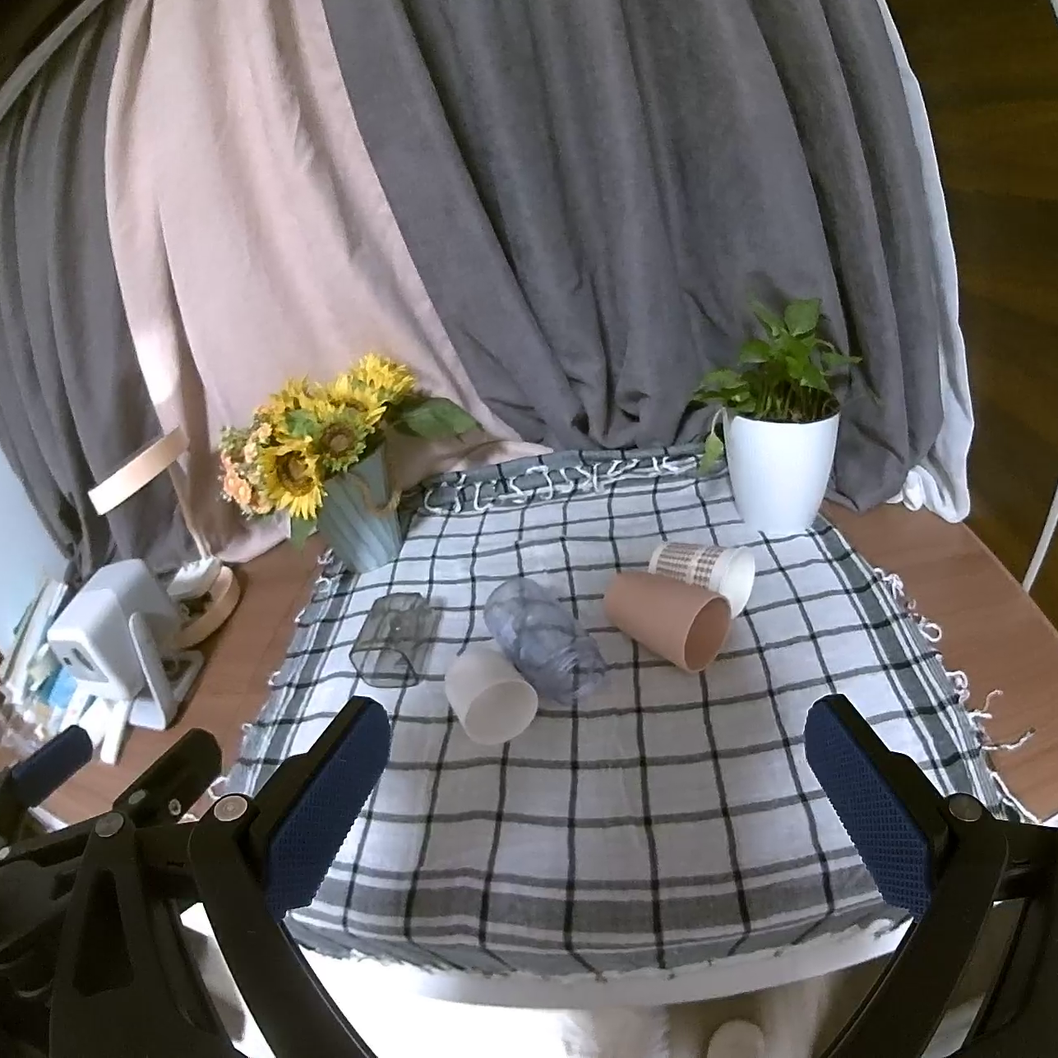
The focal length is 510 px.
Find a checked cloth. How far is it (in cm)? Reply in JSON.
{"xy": [630, 827], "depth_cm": 33.6}
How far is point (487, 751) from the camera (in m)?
0.406
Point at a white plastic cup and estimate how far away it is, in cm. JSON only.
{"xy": [491, 695], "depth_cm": 38.9}
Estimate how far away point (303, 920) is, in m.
0.276
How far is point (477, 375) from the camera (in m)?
0.717
